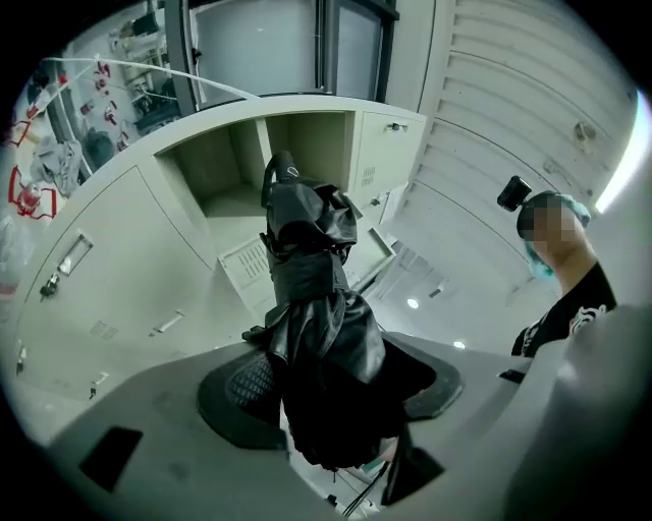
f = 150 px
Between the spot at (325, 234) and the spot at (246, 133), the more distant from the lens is the spot at (246, 133).
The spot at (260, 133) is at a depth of 9.5 in.
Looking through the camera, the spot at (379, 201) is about 23.2 in away.
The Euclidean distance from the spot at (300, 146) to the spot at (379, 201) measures 14.9 in.
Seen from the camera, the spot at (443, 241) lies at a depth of 66.3 in.
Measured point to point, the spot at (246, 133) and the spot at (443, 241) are 86.1 in apart.
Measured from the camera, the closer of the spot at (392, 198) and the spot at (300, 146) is the spot at (300, 146).
